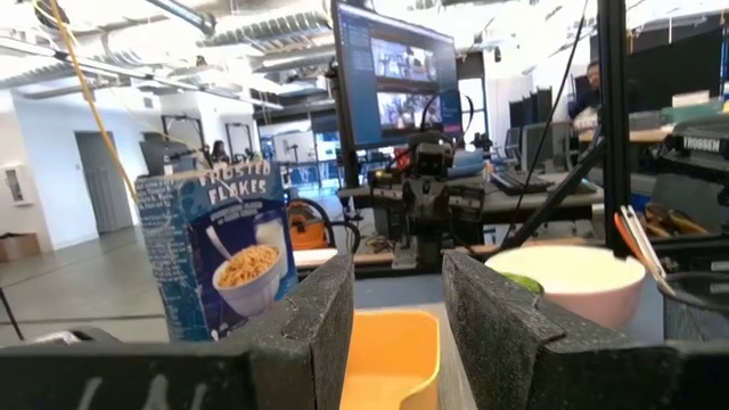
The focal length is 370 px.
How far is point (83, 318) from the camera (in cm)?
293.6
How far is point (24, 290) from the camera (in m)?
3.78
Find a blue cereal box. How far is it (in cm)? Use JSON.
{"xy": [211, 211], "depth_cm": 44.0}
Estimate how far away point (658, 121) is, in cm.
235.4
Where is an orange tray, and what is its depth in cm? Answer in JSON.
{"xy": [393, 362], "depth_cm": 42.2}
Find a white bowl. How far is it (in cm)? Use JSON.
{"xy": [248, 297], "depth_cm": 50.3}
